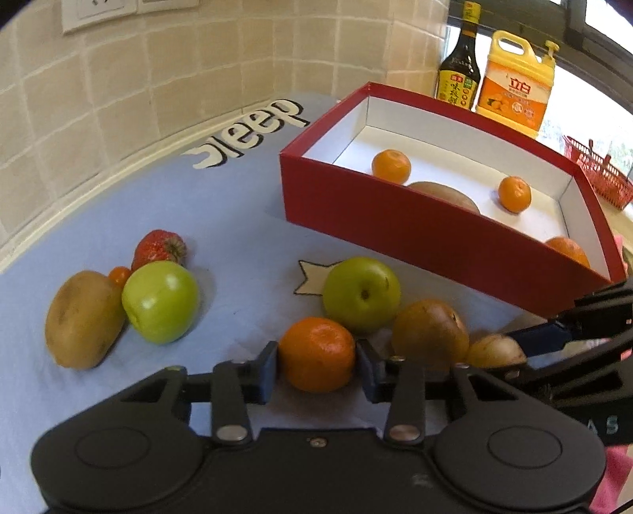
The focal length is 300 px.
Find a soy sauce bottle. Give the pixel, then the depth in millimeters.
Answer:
[459,65], 404 millimeters

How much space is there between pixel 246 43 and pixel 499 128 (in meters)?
0.360

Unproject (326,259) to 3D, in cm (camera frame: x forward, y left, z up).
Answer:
(21.3, -0.1, 1.2)

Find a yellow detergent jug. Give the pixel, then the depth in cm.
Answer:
(514, 85), 36.5 cm

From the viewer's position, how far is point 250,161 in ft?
1.011

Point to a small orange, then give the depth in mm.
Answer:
(317, 353), 123 mm

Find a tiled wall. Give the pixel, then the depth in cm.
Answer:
[158,79], 24.9 cm

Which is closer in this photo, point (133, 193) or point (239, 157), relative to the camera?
point (133, 193)

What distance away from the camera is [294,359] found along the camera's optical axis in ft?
0.411

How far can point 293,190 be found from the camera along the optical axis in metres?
0.211

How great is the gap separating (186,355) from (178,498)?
4.96 inches

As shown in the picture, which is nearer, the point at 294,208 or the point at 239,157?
the point at 294,208

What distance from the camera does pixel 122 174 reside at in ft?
0.890

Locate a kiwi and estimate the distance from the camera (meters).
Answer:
(81,318), 0.127 meters

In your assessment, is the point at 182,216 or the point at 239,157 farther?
the point at 239,157

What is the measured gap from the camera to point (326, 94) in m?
0.376

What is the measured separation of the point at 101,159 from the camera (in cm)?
24.4

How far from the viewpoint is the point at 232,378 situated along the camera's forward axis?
8.4 centimetres

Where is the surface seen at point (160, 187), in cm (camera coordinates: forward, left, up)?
(26.5, 17.3, 9.4)

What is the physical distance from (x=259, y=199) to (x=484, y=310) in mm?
211

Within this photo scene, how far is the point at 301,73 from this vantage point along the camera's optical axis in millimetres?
371

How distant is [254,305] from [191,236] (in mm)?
91

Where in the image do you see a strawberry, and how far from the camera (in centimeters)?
(158, 248), 17.6 centimeters
